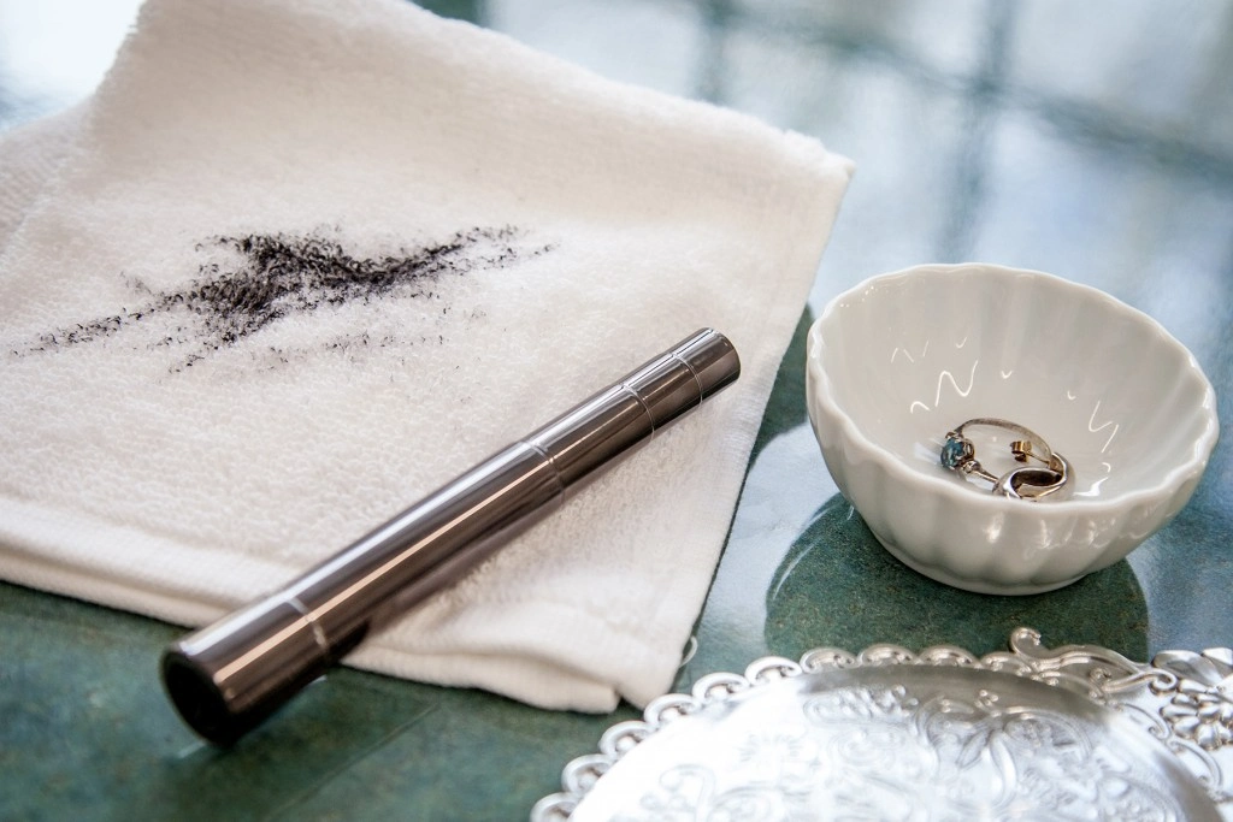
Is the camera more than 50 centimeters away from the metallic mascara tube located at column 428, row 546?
No.
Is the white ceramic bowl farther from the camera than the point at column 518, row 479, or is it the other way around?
The farther one is the white ceramic bowl.
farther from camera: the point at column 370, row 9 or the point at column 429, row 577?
The point at column 370, row 9, by depth.
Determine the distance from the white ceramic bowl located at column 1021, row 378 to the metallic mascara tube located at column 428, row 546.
About 12.6 centimeters, straight-line.
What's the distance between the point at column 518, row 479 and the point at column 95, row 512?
Approximately 7.4 centimeters.
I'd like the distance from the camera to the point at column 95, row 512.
About 32.7 centimeters.
